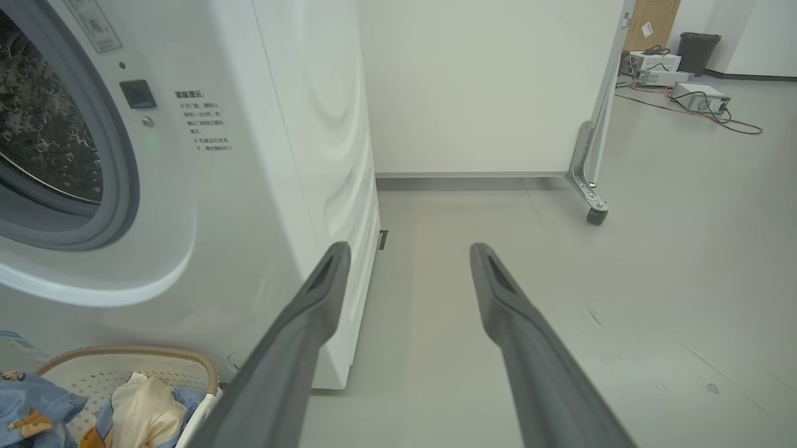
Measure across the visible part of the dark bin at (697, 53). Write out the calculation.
Actual size ~ 23.0 cm
Endpoints: (677, 49), (710, 56)
Size in the image = sqrt((710 - 677)**2 + (56 - 49)**2) = 34 px
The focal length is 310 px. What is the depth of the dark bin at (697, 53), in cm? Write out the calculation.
Distance from the camera = focal length * actual size / size in the image = 310 * 23.0 / 34 = 209.7 cm
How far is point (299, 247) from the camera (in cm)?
30.5
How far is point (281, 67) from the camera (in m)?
0.263
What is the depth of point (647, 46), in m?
2.190
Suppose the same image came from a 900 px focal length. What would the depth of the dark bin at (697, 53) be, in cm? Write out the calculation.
Distance from the camera = focal length * actual size / size in the image = 900 * 23.0 / 34 = 608.8 cm
